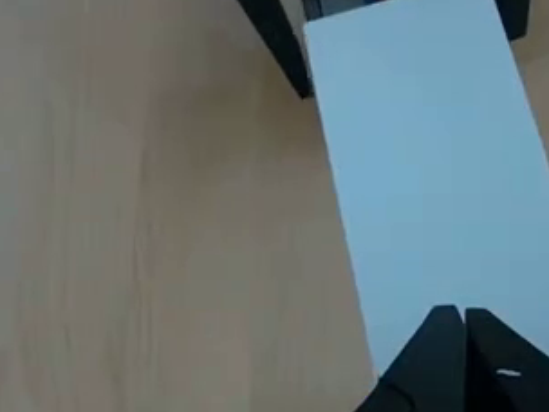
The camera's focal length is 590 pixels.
Query: Please tell me the depth of pixel (49,46) as seen from the camera. Report lengths in inches.
Result: Close to 10.3in.
Query: Pixel (400,241) is how far from the camera, in inches?
Result: I'd estimate 5.2in.
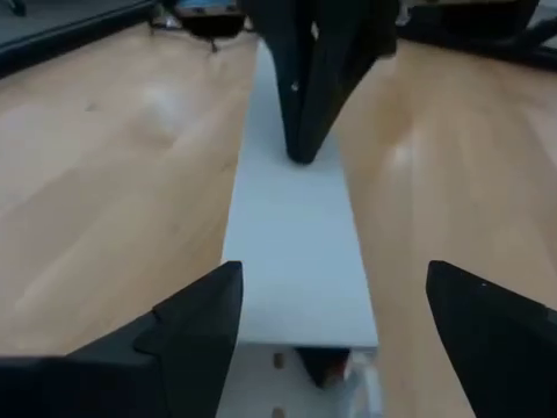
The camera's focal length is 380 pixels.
Query: Please tell me the depth of pixel (134,115) as seen from the camera. Report lengths in inches.
Result: Close to 11.7in.
Query: Pixel (536,80) is how far from the camera, in inches?
Result: I'd estimate 19.6in.
